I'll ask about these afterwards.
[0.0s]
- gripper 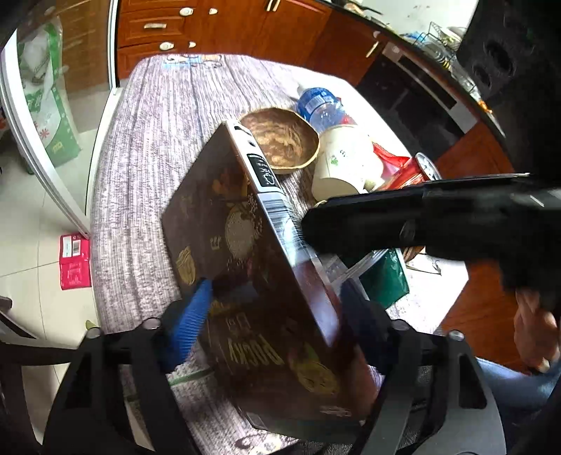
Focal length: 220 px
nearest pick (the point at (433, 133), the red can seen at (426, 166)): red can seen at (426, 166)
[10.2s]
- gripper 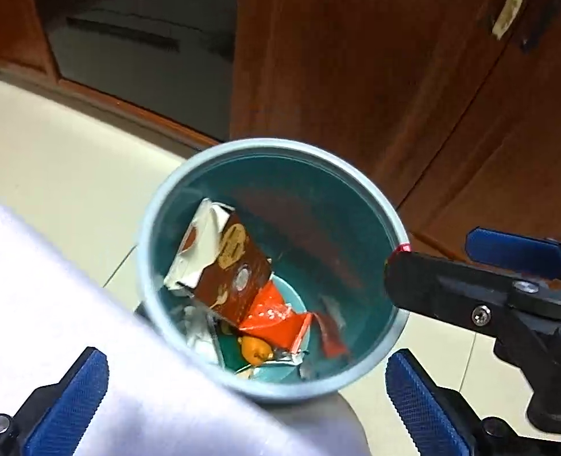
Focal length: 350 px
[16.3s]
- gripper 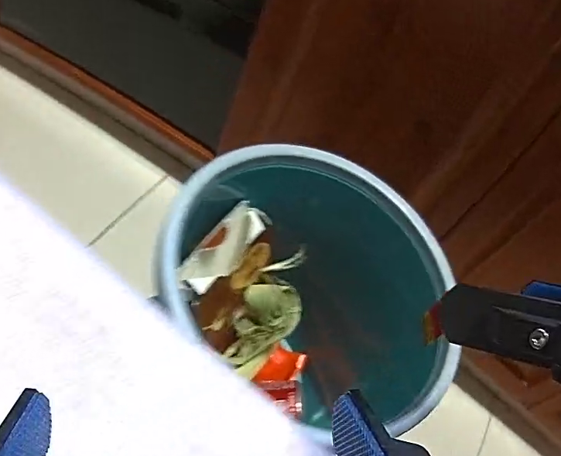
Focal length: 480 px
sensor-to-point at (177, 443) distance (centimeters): 17
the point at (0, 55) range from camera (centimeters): 90
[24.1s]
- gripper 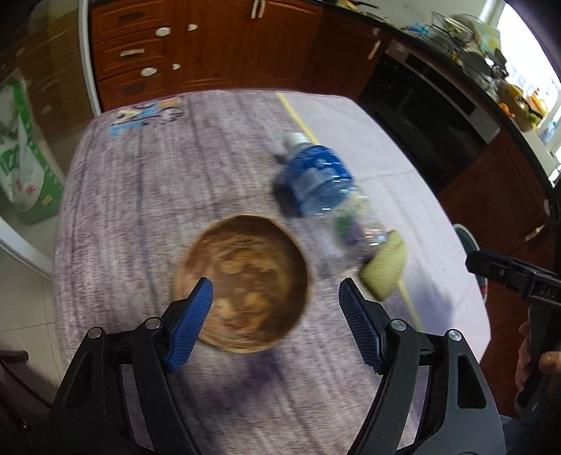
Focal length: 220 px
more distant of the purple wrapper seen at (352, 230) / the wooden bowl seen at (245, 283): purple wrapper
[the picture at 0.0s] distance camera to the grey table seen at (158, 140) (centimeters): 20
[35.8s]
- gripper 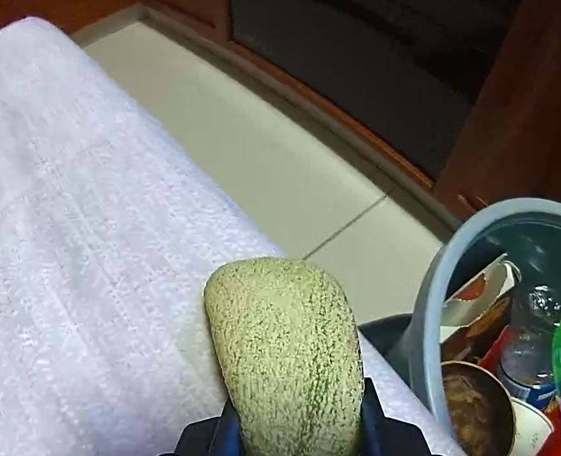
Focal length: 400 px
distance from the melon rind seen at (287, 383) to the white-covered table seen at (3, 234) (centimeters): 14
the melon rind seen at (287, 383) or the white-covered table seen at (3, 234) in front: melon rind
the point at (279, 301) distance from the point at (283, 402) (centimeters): 3
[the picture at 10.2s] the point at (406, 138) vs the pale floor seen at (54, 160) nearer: point at (406, 138)
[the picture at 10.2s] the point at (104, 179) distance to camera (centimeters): 78
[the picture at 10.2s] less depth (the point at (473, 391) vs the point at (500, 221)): point at (500, 221)
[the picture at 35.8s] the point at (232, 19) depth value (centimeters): 84
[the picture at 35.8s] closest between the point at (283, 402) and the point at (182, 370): point at (283, 402)
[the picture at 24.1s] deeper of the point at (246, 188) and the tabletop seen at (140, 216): point at (246, 188)
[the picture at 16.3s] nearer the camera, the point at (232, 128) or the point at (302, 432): point at (302, 432)
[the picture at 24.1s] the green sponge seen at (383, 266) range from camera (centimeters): 20
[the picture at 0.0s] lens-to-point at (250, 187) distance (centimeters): 9
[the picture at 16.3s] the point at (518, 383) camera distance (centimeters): 74
